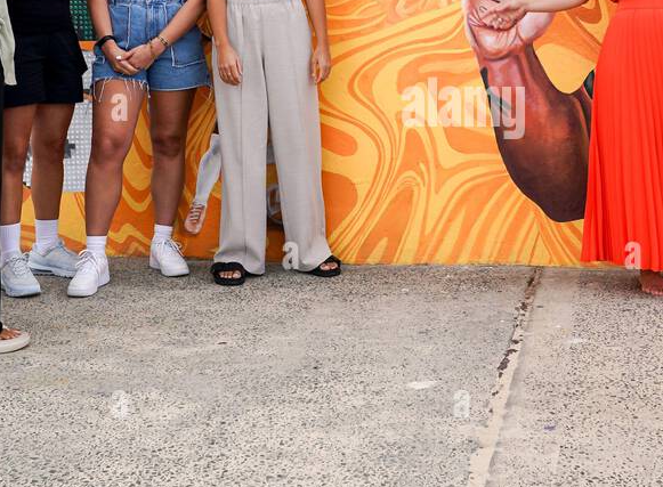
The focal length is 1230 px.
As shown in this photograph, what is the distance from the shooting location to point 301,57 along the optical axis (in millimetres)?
5518

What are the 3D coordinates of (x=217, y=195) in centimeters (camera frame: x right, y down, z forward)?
(-55, -23, 604)

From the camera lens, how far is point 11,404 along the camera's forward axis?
12.7 feet

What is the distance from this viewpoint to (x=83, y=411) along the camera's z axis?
378cm

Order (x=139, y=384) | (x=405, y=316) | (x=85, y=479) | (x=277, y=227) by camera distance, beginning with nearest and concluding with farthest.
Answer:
(x=85, y=479) < (x=139, y=384) < (x=405, y=316) < (x=277, y=227)

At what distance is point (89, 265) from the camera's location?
5.42m

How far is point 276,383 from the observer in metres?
3.98

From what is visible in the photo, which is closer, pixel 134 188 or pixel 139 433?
pixel 139 433

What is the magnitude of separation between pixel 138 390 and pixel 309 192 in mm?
1823

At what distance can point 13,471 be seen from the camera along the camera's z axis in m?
3.30

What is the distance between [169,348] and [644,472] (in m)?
1.95

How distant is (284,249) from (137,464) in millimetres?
2465

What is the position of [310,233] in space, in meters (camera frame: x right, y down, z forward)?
(-0.09, -0.05, 5.61)

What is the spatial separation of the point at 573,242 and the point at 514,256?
28 centimetres

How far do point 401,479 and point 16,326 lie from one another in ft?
7.30

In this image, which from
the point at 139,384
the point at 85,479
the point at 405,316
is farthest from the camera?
the point at 405,316

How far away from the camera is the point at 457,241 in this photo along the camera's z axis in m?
5.76

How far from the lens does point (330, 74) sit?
5.86m

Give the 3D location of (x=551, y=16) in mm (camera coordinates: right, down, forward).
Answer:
(1017, -1051, 5573)

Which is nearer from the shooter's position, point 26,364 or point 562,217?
point 26,364

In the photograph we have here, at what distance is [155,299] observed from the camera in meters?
5.26

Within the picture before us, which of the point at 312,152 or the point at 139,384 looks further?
the point at 312,152

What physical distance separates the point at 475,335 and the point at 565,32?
1784 mm
